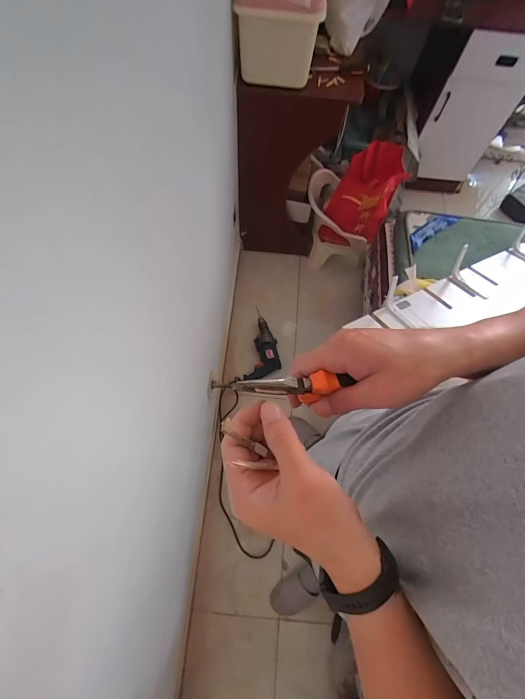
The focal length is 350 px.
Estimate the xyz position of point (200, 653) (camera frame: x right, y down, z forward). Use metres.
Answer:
(-0.206, 1.010, 1.173)

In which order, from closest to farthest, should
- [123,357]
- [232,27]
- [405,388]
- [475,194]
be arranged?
[405,388], [232,27], [123,357], [475,194]

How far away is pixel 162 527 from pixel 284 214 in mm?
1675

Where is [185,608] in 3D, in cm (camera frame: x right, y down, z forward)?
(-26.5, 89.2, 122.0)

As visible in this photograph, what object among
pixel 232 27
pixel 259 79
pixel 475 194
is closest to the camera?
pixel 232 27

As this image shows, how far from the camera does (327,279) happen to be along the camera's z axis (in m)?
1.79

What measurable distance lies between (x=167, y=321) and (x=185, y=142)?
805mm

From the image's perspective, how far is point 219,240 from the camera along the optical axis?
173.1 centimetres

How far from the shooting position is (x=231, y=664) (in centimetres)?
119.1

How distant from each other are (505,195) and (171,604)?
2.58 metres

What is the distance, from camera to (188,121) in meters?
1.47

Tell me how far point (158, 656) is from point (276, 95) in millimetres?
1794

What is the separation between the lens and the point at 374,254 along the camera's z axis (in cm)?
147.5

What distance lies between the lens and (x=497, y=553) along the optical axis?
0.730 feet

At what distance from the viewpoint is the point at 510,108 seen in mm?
1579

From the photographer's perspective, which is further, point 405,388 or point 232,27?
point 232,27

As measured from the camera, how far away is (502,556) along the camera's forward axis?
0.22 meters

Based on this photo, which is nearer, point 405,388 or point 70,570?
point 405,388

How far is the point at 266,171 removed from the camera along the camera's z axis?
1702 millimetres

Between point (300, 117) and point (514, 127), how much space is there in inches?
45.01

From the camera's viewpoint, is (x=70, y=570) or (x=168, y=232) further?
(x=168, y=232)

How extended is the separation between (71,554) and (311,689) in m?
0.96

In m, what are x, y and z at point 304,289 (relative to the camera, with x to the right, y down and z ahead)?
(0.214, -0.306, 1.791)
